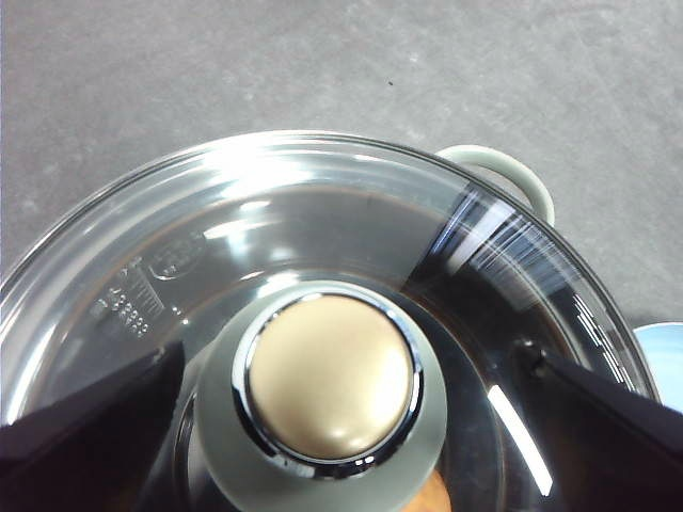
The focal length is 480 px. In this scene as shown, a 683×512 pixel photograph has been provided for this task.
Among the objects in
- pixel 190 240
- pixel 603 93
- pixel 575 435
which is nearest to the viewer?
pixel 575 435

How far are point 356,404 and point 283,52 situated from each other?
39.3 cm

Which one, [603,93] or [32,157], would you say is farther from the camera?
[603,93]

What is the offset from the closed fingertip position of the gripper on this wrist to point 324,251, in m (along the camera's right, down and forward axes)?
(-0.012, -0.030, 0.112)

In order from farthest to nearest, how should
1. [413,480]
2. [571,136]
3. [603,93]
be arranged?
[603,93] > [571,136] > [413,480]

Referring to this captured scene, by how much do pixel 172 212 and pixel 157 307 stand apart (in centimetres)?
4.3

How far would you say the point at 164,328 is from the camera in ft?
0.721

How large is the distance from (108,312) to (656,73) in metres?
0.519

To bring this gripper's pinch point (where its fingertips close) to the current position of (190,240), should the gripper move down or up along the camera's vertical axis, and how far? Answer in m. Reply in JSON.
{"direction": "up", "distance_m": 0.034}

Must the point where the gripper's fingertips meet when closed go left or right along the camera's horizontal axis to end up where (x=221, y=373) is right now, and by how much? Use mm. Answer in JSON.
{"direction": "left", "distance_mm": 36}

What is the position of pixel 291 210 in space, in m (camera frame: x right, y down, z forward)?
(-0.028, -0.022, 0.232)

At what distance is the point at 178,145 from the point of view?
0.379m

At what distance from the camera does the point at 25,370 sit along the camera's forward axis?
0.167 m

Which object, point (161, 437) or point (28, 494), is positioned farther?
point (161, 437)

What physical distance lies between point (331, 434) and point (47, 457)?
0.056m

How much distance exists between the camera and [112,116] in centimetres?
38.7

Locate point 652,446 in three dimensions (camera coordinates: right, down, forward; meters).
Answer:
(0.051, 0.032, 0.082)

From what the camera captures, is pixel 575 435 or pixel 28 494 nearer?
pixel 28 494

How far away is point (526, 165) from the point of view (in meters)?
0.403

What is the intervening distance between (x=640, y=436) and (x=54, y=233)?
200 mm

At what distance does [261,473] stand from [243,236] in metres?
0.127

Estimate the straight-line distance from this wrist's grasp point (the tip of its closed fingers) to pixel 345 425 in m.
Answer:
0.023

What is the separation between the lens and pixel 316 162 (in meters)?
0.227

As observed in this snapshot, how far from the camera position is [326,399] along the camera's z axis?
0.379 ft

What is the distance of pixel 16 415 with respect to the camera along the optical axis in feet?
0.524

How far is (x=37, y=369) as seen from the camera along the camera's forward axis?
6.69 inches

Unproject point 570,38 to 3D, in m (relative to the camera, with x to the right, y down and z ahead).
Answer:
(0.218, -0.215, 0.480)
